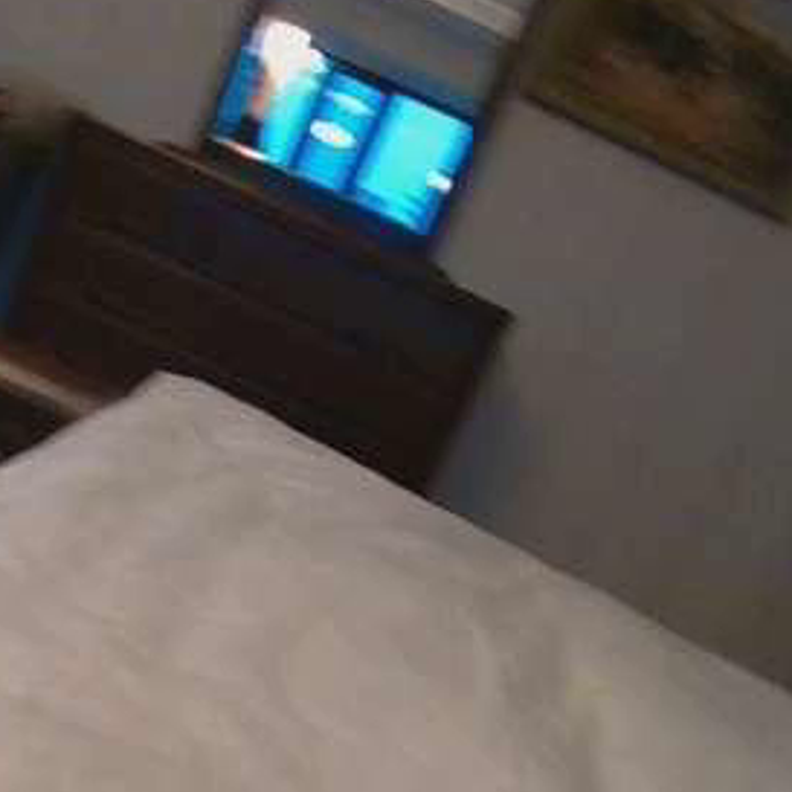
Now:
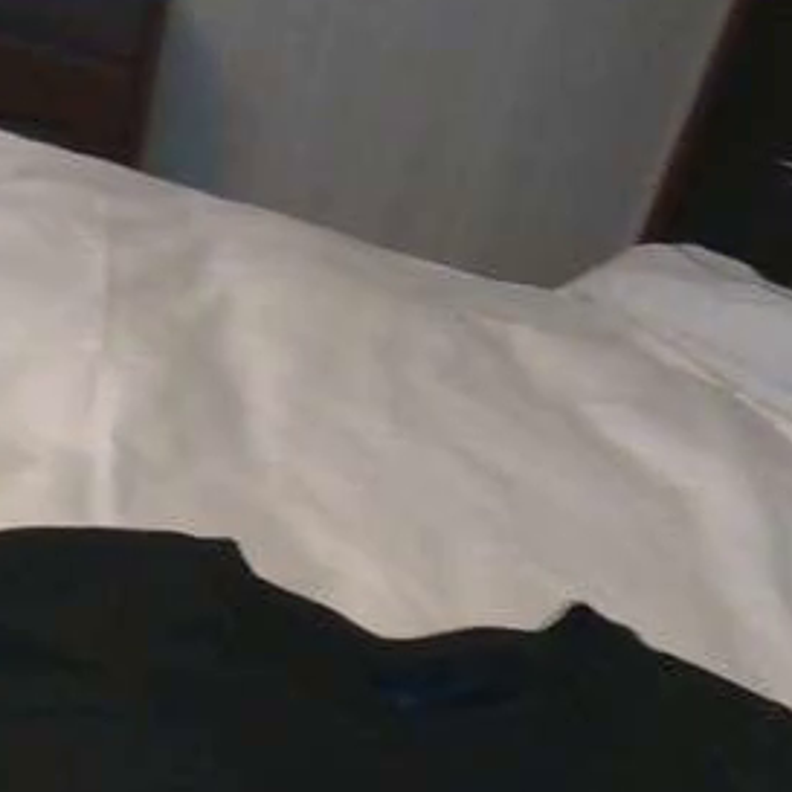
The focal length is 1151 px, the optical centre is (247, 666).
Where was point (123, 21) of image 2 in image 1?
[451, 357]
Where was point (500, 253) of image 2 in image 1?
[755, 628]
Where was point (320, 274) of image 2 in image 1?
[664, 689]
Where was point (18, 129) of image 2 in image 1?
[331, 427]
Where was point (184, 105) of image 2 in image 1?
[480, 432]
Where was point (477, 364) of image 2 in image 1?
out of view
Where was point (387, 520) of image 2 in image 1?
out of view
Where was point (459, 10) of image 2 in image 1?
[761, 403]
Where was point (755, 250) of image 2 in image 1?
out of view
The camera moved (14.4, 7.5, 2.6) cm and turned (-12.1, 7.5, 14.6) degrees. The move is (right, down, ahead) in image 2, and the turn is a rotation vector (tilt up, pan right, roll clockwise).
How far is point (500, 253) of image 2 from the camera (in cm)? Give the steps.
Match in image 1: (755, 628)
Lens distortion: small
Without the rotation = (755, 628) rotated by (12.1, -7.5, -14.6) degrees = (545, 280)
Shift in x = 545 - 500 = 45 px
Pixels from centre = 545 - 247 = 298 px
Depth = (focal length * move right - pixels from centre * move ahead) / shift = (1151 * 14.4 - 298 * 2.6) / 45 = (16574.4 - 774.8) / 45 = 15799.6 / 45 = 351.1 cm
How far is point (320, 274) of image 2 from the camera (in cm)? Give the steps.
Match in image 1: (664, 689)
Lens distortion: small
Without the rotation = (664, 689) rotated by (12.1, -7.5, -14.6) degrees = (472, 362)
Shift in x = 472 - 320 = 152 px
Pixels from centre = 472 - 247 = 225 px
Depth = (focal length * move right - pixels from centre * move ahead) / shift = (1151 * 14.4 - 225 * 2.6) / 152 = (16574.4 - 585) / 152 = 15989.4 / 152 = 105.2 cm
